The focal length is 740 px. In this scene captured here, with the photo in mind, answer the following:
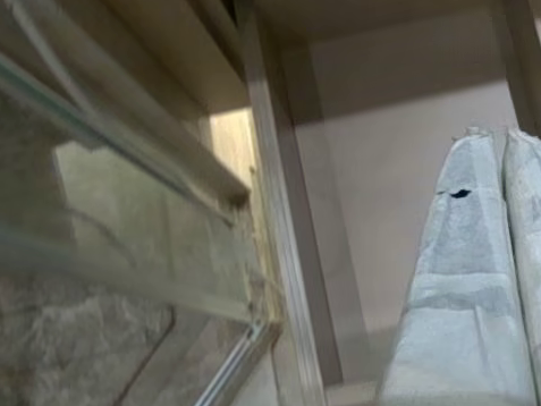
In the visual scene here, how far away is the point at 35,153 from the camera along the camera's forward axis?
0.517m

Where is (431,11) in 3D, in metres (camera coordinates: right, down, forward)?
(0.168, -0.199, 0.746)

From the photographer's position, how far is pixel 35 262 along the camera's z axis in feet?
1.524

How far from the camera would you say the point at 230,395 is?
96.4 cm

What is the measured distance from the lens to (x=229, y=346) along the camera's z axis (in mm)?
957

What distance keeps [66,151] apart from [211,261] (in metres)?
0.321

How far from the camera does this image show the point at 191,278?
760 millimetres

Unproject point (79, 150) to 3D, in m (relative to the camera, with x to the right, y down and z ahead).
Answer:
(-0.135, -0.038, 0.583)

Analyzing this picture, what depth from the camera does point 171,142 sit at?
770mm

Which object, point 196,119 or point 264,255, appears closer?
point 196,119

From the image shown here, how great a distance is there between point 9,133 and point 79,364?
0.580m

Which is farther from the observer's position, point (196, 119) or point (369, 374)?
point (196, 119)

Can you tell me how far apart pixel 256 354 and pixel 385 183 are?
13.39 inches

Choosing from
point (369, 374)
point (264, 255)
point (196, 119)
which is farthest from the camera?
point (264, 255)

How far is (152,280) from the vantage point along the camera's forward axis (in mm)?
653

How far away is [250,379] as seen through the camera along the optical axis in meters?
0.977

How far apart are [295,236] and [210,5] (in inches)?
8.48

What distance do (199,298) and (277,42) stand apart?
0.895ft

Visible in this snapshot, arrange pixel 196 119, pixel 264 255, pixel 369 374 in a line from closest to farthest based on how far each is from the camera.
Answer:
pixel 369 374 < pixel 196 119 < pixel 264 255

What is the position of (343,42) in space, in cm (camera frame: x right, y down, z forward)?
(7.8, -16.9, 77.6)

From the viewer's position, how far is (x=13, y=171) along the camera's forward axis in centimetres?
48.3

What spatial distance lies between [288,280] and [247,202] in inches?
14.85

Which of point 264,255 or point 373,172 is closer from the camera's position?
point 373,172
